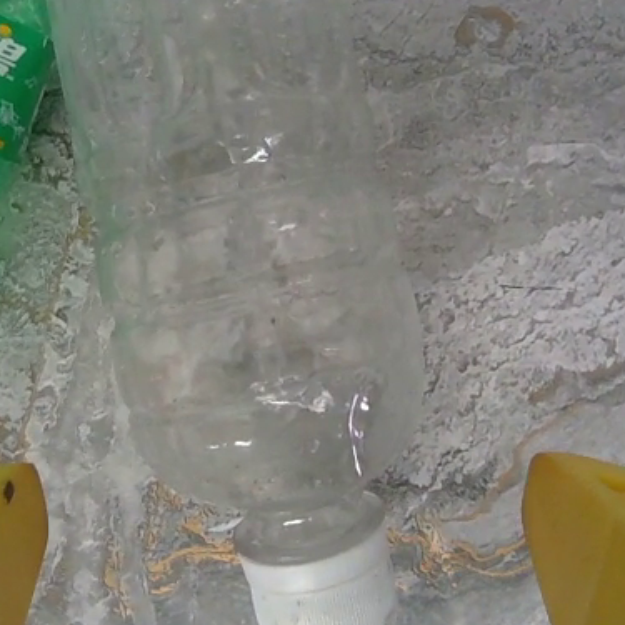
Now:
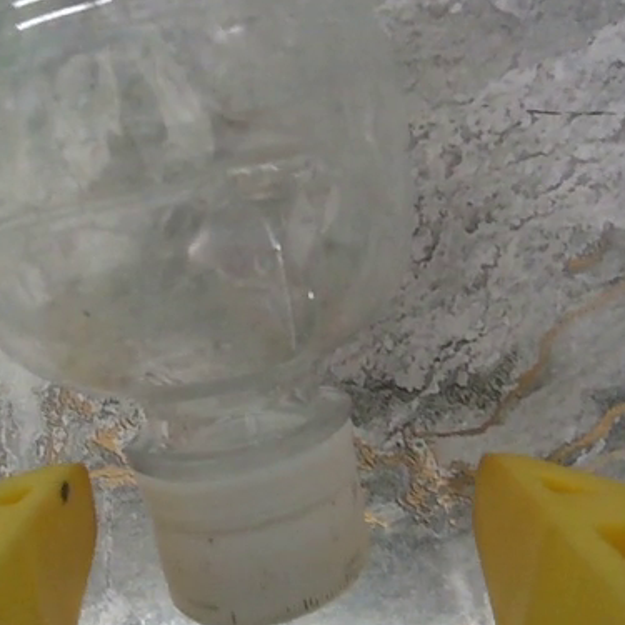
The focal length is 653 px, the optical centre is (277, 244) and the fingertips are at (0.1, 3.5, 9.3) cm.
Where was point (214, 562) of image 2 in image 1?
[299, 617]
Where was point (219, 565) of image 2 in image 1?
[303, 620]
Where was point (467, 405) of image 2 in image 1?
[462, 498]
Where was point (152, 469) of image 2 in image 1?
[255, 554]
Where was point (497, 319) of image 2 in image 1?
[482, 434]
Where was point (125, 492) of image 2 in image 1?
[207, 565]
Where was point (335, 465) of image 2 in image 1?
[377, 548]
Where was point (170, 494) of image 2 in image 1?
[268, 571]
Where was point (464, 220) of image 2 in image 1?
[457, 363]
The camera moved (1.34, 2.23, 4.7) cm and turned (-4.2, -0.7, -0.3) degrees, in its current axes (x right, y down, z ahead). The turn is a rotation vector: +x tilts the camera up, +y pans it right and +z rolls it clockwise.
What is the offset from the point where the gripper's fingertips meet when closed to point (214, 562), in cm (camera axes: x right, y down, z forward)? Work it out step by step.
Match in image 1: (299, 617)
Lens distortion: small
With the camera's turn undone = (299, 617) rotated by (4.2, 0.7, 0.3) degrees = (304, 556)
Shift in x = 304 - 214 = 90 px
Pixels from centre = 304 - 277 = 27 px
Depth = (focal length * move right - pixels from centre * move ahead) / shift = (653 * 1.34 - 27 * 4.7) / 90 = (875.02 - 126.9) / 90 = 748.12 / 90 = 8.3 cm
Right of the camera = (x - centre x) * depth / focal length = (214 - 277) * 8.3 / 653 = -0.8 cm
Down from the camera = (y - centre y) * depth / focal length = (562 - 244) * 8.3 / 653 = 4.0 cm
Offset = (right, down, depth) - fingertips = (-0.8, 4.0, 8.3) - (0.1, 3.5, 9.3) = (-0.9, 0.5, -1.0) cm
Would closing now pinch that exact spot? yes
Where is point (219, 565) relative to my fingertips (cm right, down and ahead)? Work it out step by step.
Match in image 1: (303, 620)
Lens distortion: small
With the camera's turn undone = (303, 620) rotated by (4.2, 0.7, 0.3) degrees = (308, 559)
Shift in x = 308 - 219 = 89 px
Pixels from centre = 308 - 277 = 31 px
Depth = (focal length * move right - pixels from centre * move ahead) / shift = (653 * 1.34 - 31 * 4.7) / 89 = (875.02 - 145.7) / 89 = 729.32 / 89 = 8.2 cm
Right of the camera = (x - centre x) * depth / focal length = (219 - 277) * 8.2 / 653 = -0.7 cm
Down from the camera = (y - centre y) * depth / focal length = (565 - 244) * 8.2 / 653 = 4.0 cm
Offset = (right, down, depth) - fingertips = (-0.7, 4.0, 8.2) - (0.1, 3.5, 9.3) = (-0.8, 0.5, -1.1) cm
Would closing now pinch that exact spot? yes
